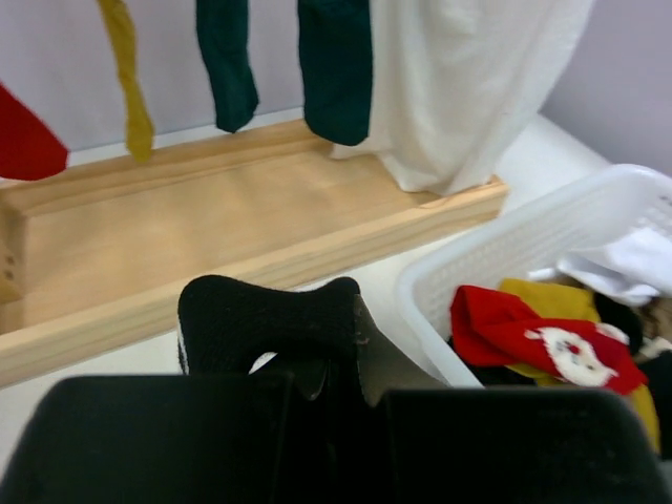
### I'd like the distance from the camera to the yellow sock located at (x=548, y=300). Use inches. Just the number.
15.3

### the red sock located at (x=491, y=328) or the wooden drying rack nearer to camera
red sock

